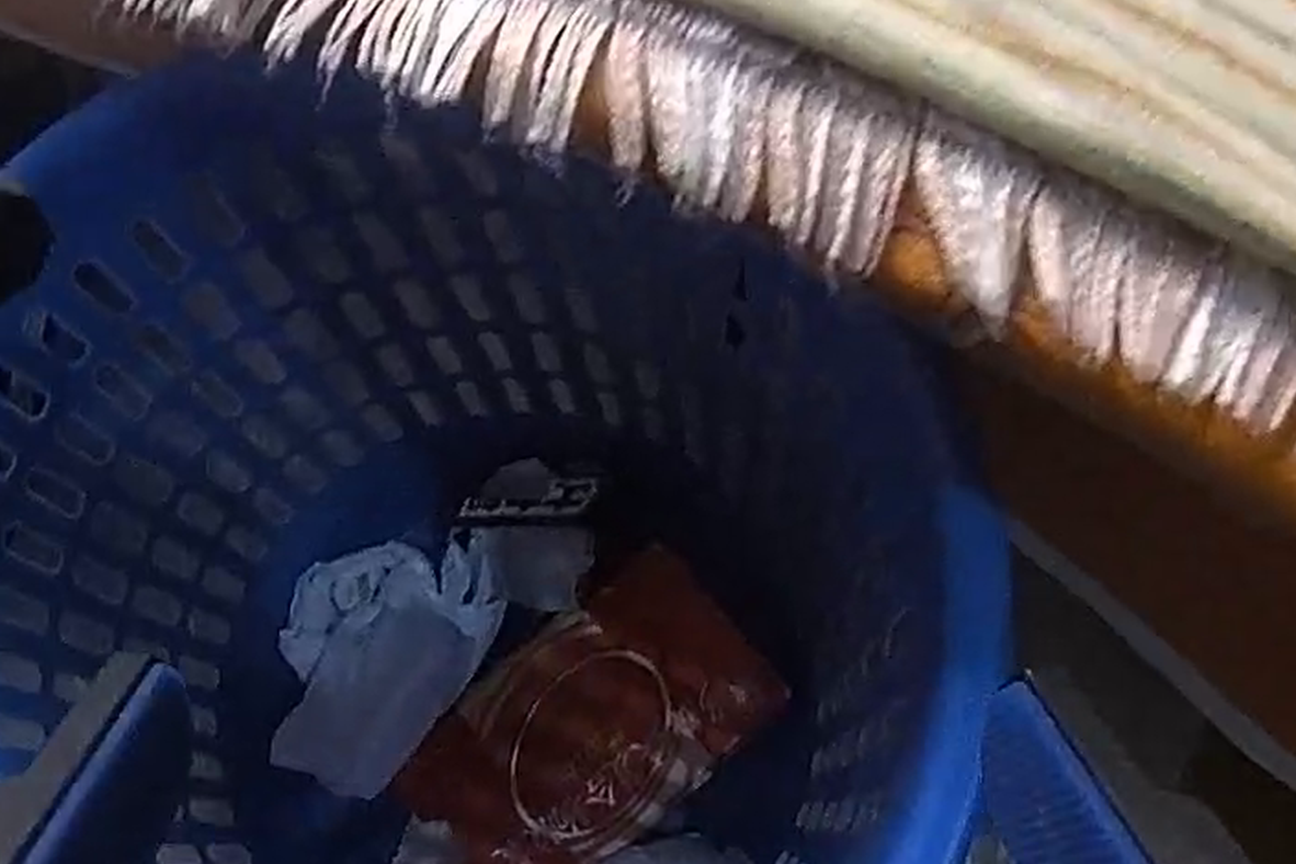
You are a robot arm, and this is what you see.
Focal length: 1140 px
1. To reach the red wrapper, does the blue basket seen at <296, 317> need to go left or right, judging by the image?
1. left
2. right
2.
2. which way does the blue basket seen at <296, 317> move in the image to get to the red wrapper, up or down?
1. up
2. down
2.
